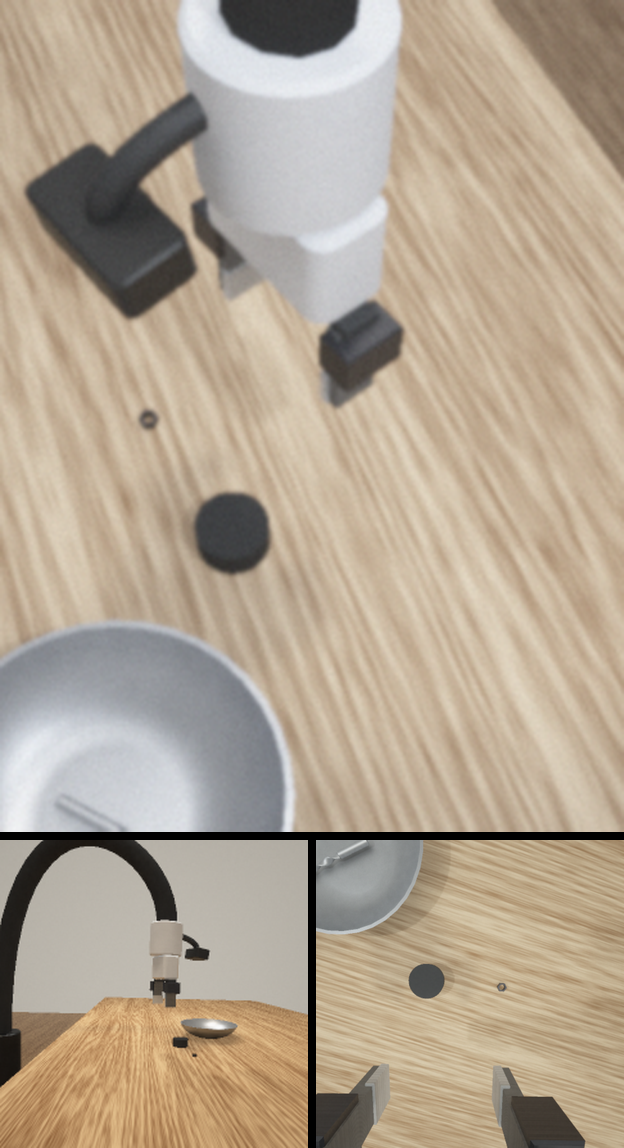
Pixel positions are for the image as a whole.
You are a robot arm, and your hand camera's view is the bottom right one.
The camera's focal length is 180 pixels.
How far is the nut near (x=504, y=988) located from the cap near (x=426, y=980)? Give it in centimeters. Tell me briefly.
9 cm
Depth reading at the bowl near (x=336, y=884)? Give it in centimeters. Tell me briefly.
It's about 18 cm away.
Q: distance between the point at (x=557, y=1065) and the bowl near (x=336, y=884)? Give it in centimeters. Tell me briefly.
The distance is about 34 cm.
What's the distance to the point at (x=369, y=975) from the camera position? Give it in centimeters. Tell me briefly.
I'd estimate 20 cm.
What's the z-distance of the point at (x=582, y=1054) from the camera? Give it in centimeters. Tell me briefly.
Approximately 24 cm.
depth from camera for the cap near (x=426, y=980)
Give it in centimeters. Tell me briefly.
Roughly 19 cm.
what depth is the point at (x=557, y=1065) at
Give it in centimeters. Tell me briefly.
Its depth is about 24 cm.
